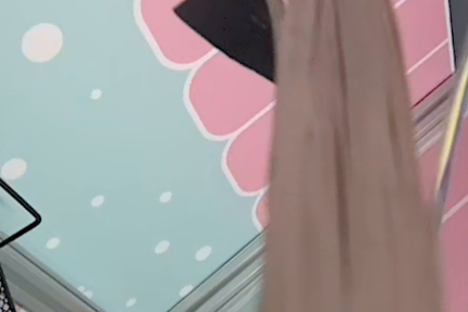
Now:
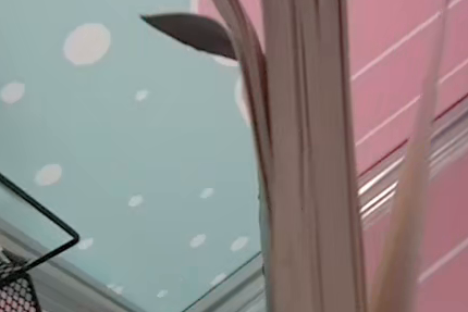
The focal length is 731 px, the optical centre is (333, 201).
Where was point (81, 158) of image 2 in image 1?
[43, 153]
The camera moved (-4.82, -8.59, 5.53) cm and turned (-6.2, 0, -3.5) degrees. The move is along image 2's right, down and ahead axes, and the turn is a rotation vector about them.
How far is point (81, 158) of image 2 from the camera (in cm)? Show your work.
Match in image 1: (43, 153)
Lens distortion: small
Without the rotation = (43, 153) rotated by (6.2, 0, 3.5) degrees = (45, 55)
Shift in y = 55 − 158 = -103 px
Pixels from centre = 55 − 201 = -146 px
Depth = (focal length × move down − pixels from centre × move ahead) / shift = (731 × (-8.59) − (-146) × 5.53) / (-103) = (-6279.29 − (-807.38)) / (-103) = -5471.91 / (-103) = 53.1 cm
